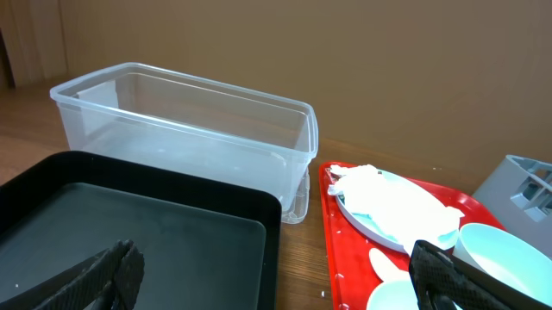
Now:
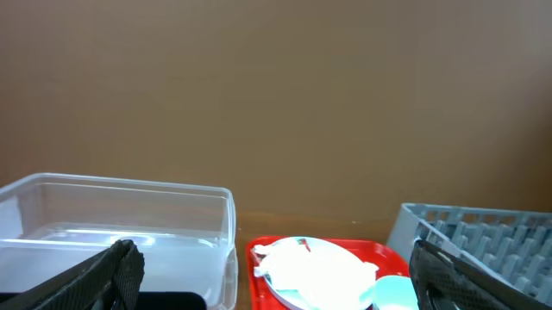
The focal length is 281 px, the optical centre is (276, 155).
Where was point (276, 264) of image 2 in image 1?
[351, 187]
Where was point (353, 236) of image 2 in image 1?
[434, 181]
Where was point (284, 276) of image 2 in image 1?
[358, 199]
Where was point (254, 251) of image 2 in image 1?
[330, 170]
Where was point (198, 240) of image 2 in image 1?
[271, 153]
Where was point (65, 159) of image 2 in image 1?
[152, 59]
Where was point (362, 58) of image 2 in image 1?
out of view
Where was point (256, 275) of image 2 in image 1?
[330, 193]
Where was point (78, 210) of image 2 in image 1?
[164, 105]
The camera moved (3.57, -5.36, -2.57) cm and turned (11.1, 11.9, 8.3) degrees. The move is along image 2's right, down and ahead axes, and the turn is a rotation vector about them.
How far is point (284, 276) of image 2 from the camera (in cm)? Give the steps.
Same point in image 1: (358, 199)
Lens distortion: small
With the camera's turn undone = (358, 199) rotated by (-11.1, -11.9, -8.3) degrees = (309, 246)
Disparity in y = 246 - 276 = -30 px
Pixels from centre = 246 - 155 = 91 px
Depth = (focal length * move down - pixels from centre * move ahead) / disparity = (281 * (-5.36) - 91 * (-2.57)) / (-30) = (-1506.16 - (-233.87)) / (-30) = -1272.29 / (-30) = 42.4 cm
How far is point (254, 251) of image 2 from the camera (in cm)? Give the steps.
Same point in image 1: (330, 170)
Lens distortion: small
With the camera's turn undone = (330, 170) rotated by (-11.1, -11.9, -8.3) degrees = (277, 221)
Disparity in y = 221 - 251 = -30 px
Pixels from centre = 221 - 155 = 66 px
Depth = (focal length * move down - pixels from centre * move ahead) / disparity = (281 * (-5.36) - 66 * (-2.57)) / (-30) = (-1506.16 - (-169.62)) / (-30) = -1336.54 / (-30) = 44.6 cm
